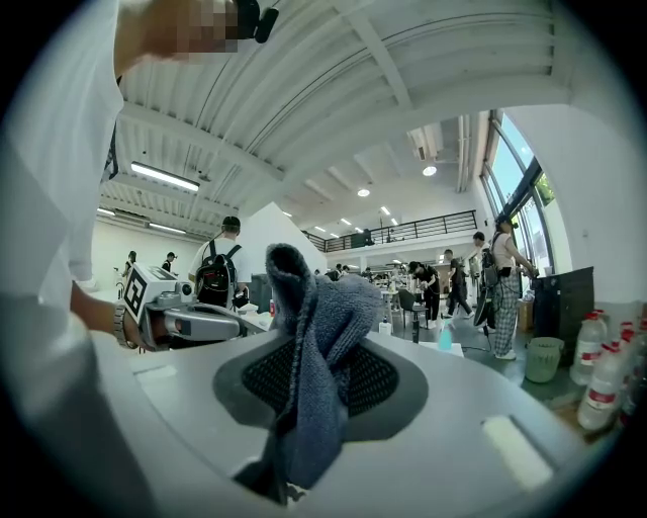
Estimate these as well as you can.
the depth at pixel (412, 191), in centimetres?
Somewhere near 593.0 cm.
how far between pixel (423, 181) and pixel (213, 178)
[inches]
It's about 289.7 in.
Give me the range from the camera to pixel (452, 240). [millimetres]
Roughly 4962 mm from the viewpoint.
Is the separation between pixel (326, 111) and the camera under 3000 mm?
Yes
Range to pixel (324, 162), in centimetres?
Roughly 177.1 cm.
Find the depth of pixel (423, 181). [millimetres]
Roughly 5599 mm.
